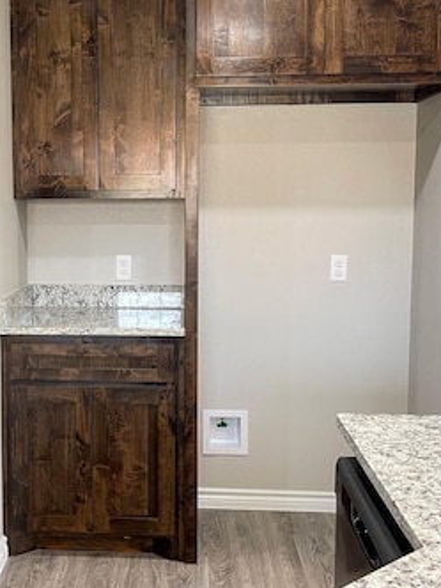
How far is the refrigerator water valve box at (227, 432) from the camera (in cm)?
341.6
